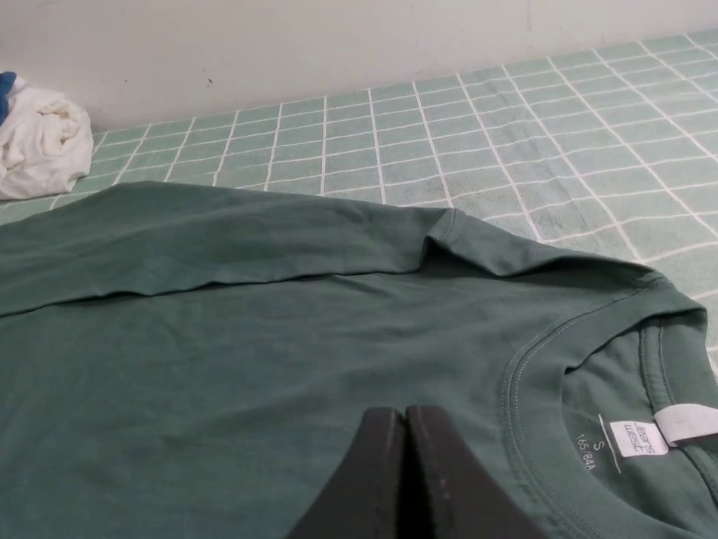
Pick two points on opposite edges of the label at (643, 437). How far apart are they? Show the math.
True span: about 2.0 cm
Edge pixels: (615, 439), (661, 436)
Apparent span = sqrt((661 - 615)^2 + (439 - 436)^2) = 46 px
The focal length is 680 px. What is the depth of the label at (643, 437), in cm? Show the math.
Distance = focal length * true span / apparent span = 680 * 2.0 / 46 = 29.6 cm
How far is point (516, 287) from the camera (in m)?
0.406
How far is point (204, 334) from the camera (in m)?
0.410
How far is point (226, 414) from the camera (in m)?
0.350
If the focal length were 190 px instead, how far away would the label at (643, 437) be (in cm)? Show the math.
Distance = focal length * true span / apparent span = 190 * 2.0 / 46 = 8.3 cm
